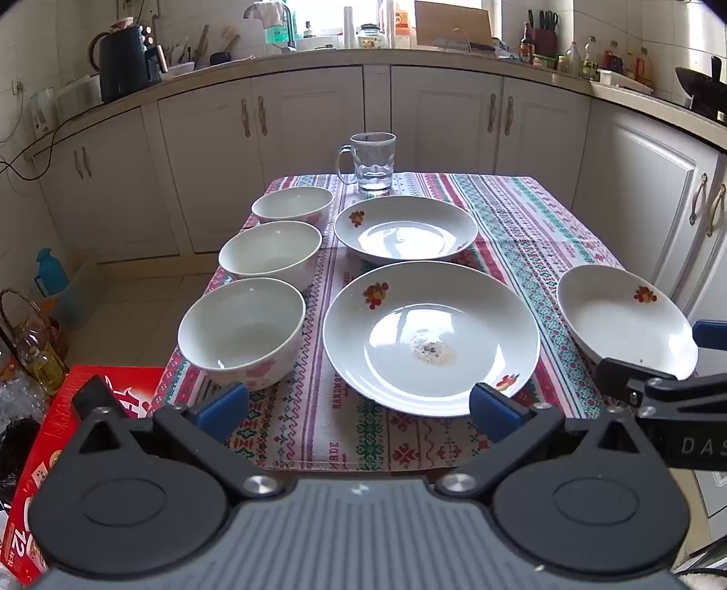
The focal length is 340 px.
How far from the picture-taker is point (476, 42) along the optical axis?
1094 millimetres

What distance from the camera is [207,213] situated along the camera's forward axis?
1.216 m

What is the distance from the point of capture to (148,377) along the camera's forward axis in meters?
0.444

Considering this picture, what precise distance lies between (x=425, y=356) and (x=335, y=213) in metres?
0.316

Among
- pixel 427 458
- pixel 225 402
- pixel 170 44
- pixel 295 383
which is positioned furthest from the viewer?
pixel 170 44

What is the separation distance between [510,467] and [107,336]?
149.9 cm

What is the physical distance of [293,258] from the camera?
386 millimetres

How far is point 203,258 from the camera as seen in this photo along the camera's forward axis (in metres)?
1.344

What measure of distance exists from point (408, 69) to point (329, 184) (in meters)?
0.617

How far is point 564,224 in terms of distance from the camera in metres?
0.477

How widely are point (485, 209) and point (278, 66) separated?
82.6 cm

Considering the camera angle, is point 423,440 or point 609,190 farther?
point 609,190

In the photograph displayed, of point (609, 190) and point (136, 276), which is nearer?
point (609, 190)

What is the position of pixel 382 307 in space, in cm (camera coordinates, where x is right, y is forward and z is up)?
(2.1, 33.0, -0.2)

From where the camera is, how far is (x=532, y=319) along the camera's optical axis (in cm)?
26.8

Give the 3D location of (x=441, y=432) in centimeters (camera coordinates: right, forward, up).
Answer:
(6.0, 23.1, -9.3)

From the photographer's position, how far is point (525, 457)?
6.7 cm

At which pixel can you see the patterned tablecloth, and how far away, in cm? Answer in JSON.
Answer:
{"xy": [522, 218], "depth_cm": 49.4}

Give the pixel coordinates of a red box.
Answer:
(46,453)

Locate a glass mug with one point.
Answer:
(370,160)
